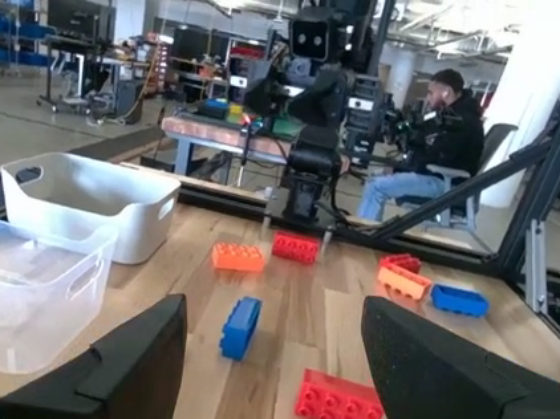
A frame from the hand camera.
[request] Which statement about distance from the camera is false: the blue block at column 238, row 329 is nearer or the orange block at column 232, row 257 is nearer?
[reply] the orange block is nearer
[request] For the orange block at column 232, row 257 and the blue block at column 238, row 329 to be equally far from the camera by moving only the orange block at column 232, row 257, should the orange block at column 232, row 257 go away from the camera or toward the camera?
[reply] toward the camera
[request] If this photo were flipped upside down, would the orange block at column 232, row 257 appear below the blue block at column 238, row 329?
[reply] yes
